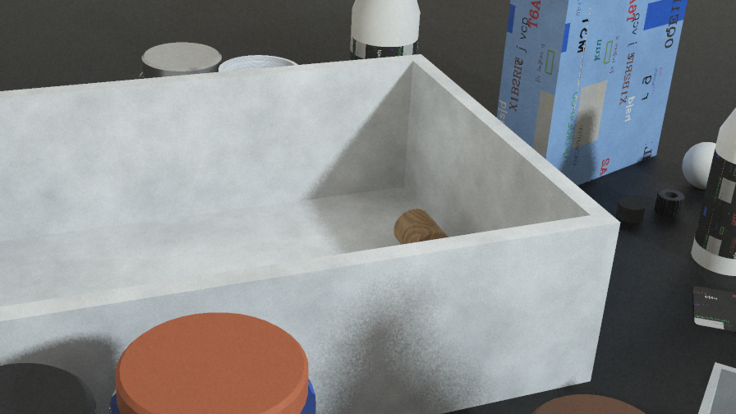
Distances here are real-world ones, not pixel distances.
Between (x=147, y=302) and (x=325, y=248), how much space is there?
0.291m

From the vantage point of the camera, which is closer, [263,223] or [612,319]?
[612,319]

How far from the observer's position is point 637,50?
0.908 meters

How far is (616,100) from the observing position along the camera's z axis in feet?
3.014

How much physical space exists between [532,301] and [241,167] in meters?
0.307

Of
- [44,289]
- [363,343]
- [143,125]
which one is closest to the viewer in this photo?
[363,343]

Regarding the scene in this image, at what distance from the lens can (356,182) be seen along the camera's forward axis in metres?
0.889

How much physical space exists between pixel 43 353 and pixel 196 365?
126mm

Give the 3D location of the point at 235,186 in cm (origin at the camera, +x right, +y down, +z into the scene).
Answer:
(-10.9, -1.6, 84.8)

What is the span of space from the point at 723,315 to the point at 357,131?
32.3cm

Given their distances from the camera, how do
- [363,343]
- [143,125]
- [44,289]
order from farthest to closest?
[143,125]
[44,289]
[363,343]

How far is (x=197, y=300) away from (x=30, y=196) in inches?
11.97

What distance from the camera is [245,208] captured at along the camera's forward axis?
861 mm

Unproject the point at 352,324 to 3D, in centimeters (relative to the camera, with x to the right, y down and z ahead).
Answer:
(-0.9, 6.7, 58.6)

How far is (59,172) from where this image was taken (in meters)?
0.787

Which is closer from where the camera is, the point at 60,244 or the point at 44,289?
the point at 44,289

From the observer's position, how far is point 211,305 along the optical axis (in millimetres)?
545

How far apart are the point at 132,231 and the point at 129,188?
34 mm

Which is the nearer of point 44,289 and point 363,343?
point 363,343

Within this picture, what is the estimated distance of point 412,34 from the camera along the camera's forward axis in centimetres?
90.2

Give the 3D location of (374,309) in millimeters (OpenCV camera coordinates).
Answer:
(3, 58, 587)

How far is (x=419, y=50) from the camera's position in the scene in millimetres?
1231

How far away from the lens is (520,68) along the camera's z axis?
0.881 metres
